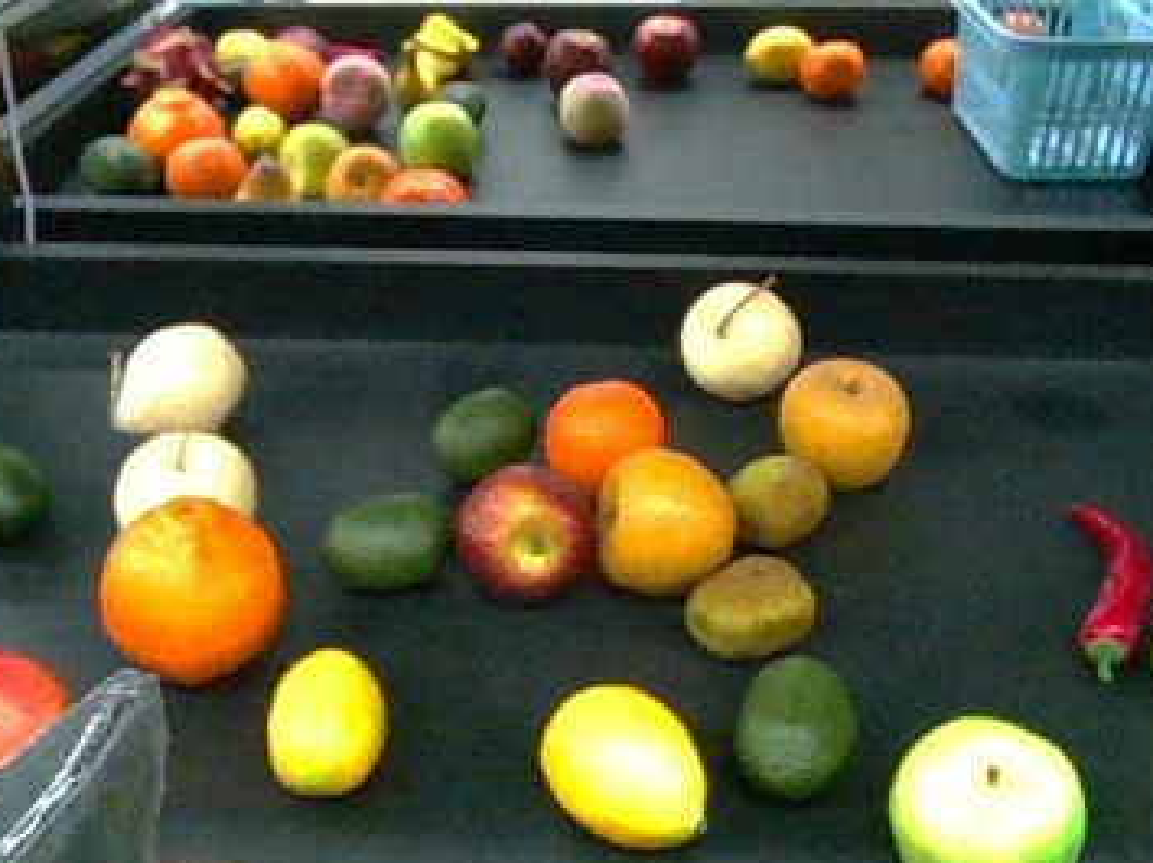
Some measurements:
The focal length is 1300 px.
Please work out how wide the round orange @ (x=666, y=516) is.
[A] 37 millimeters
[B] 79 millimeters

B

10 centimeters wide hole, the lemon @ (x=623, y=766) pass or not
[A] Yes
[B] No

A

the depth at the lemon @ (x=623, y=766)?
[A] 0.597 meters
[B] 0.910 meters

A

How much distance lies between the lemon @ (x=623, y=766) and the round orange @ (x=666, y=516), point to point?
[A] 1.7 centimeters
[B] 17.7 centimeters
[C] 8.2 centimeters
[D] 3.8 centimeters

B

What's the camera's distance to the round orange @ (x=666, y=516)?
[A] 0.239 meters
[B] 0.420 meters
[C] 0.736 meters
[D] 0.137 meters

C

